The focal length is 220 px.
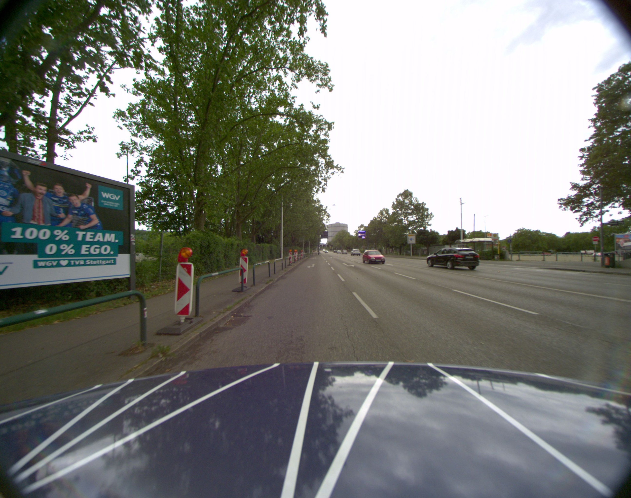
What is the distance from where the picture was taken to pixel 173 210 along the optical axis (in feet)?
102

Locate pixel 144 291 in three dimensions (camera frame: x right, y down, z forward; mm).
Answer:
(-6204, 1442, 7983)

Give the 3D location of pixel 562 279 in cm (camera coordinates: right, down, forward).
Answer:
(1240, 138, 1117)

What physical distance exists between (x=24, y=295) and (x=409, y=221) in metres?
48.6

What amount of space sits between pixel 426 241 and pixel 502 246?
1552 centimetres

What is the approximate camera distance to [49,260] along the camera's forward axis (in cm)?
494

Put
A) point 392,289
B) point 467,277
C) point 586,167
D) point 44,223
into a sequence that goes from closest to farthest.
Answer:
point 44,223, point 392,289, point 467,277, point 586,167

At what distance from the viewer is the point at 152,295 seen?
7.69 meters

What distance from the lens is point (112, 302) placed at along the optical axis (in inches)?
262

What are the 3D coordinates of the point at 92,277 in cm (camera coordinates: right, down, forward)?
(-573, 66, 566)

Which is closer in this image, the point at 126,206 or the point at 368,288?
the point at 126,206

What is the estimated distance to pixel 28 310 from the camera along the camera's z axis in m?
5.19

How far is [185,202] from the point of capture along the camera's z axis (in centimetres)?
2473

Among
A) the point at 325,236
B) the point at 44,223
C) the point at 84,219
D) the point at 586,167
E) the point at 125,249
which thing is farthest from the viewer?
the point at 325,236

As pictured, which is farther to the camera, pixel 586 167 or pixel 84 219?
pixel 586 167

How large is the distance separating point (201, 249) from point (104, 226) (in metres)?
6.31

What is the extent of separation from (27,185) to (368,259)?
21934mm

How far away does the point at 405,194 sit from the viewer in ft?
160

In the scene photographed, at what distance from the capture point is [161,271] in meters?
9.19

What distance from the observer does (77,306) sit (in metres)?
5.96

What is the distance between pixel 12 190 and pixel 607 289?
17.6m

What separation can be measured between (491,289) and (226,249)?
14.8m

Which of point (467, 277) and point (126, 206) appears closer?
point (126, 206)
